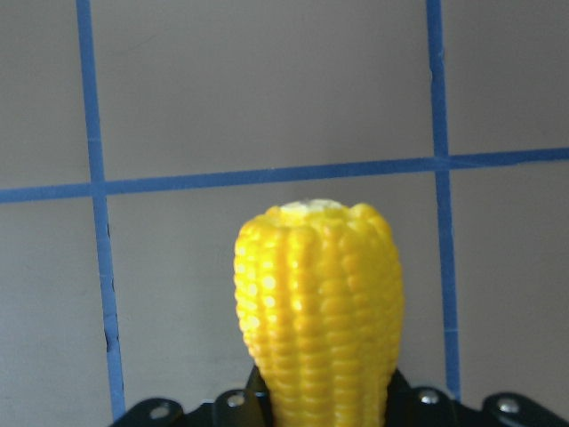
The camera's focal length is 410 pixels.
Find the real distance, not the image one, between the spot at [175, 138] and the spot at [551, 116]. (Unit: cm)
~25.5 cm

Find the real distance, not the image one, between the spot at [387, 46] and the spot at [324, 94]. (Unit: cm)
~5.2 cm

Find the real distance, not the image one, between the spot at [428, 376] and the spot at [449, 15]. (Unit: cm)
~24.7 cm

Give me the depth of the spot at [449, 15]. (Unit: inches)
~10.7 in

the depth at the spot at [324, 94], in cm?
~27.8 cm

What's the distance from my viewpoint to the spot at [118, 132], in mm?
~285 mm

